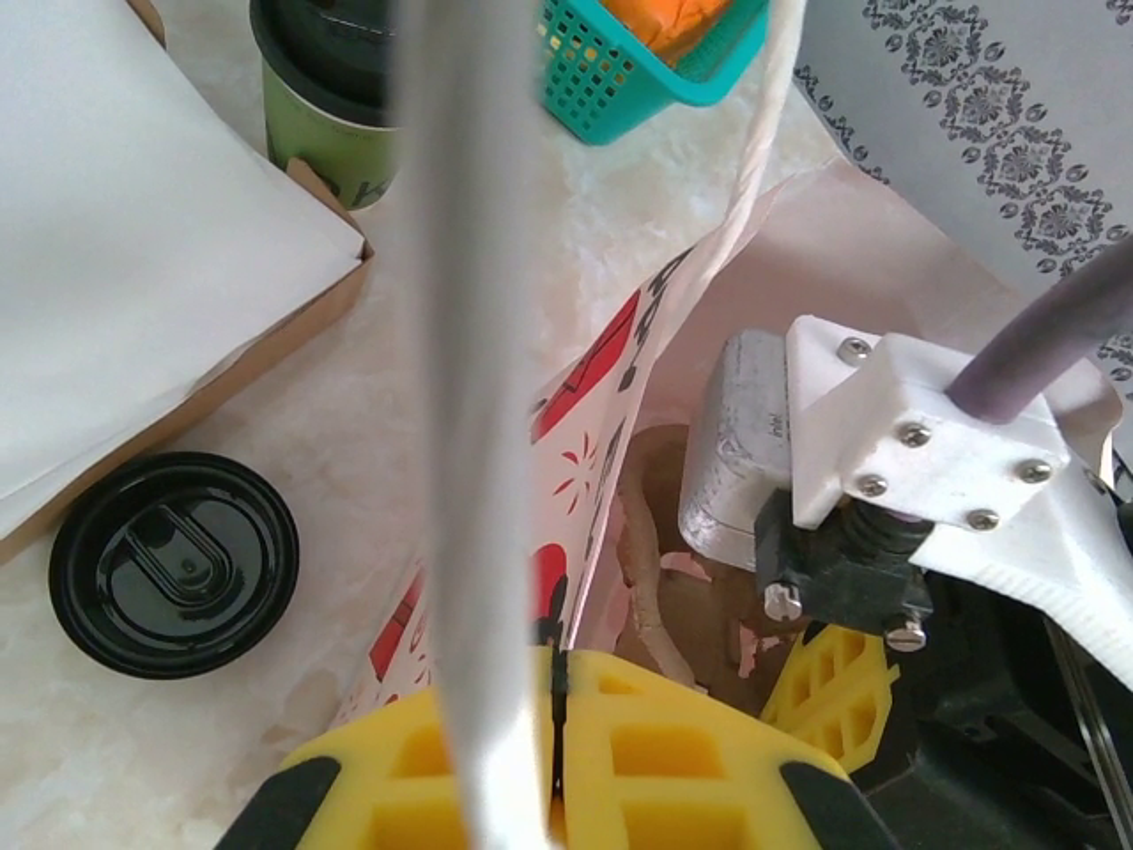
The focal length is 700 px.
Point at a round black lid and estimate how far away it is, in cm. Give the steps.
Position in the image: (172, 564)
Opposite edges: (173, 452), (173, 679)
Size in the image = 679 − 452 = 227 px
Real size ≈ 9.0 cm
Distance from the camera = focal length × real size ÷ size in the image = 700 × 9.0 ÷ 227 = 27.8 cm
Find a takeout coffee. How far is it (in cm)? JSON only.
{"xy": [333, 80], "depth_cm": 27.5}
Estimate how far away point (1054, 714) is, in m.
0.119
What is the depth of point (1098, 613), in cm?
10.0
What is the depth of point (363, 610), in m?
0.335
